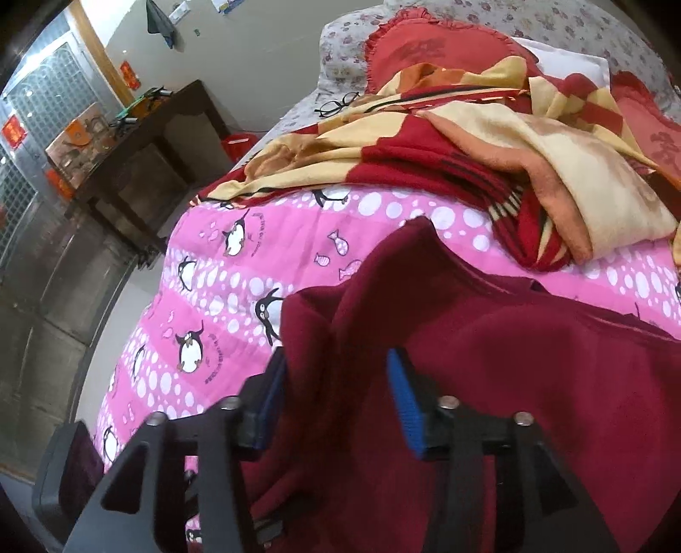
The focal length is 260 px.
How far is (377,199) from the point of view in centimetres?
20.7

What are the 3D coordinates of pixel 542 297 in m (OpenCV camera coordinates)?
(0.116, 0.007, 0.118)

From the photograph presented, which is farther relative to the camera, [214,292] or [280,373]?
[214,292]

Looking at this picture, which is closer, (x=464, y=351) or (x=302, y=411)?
(x=302, y=411)

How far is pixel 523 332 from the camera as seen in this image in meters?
0.112

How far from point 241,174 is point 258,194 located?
14.8 cm

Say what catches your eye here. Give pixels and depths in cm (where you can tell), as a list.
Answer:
- blanket (489,141): 17.2 cm
- table (141,132): 87.9 cm
- pillows (425,46)

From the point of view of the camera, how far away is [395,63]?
1.267 feet

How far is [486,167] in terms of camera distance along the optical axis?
0.166 meters

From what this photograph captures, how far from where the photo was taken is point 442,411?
0.070 meters

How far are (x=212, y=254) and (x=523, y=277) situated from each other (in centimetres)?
30.0

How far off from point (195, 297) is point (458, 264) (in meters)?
0.267

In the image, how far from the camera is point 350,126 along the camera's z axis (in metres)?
0.267

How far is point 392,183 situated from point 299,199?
89mm

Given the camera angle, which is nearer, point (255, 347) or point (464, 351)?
point (464, 351)

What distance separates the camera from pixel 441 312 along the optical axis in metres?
0.136

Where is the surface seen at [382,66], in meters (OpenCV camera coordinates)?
(0.090, -0.473, 0.413)

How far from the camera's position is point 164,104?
90.8 cm
